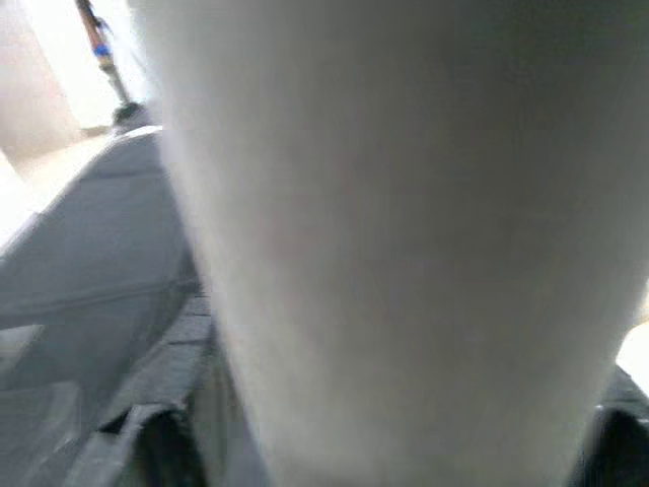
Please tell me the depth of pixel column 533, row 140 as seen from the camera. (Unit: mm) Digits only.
39
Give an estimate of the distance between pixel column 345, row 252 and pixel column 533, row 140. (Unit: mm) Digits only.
22
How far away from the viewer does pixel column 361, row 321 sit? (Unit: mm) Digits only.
49
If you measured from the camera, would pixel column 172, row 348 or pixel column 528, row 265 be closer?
pixel column 528, row 265
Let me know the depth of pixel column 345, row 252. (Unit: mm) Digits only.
46
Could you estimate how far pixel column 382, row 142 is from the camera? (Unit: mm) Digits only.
39
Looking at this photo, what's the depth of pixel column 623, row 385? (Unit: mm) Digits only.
64
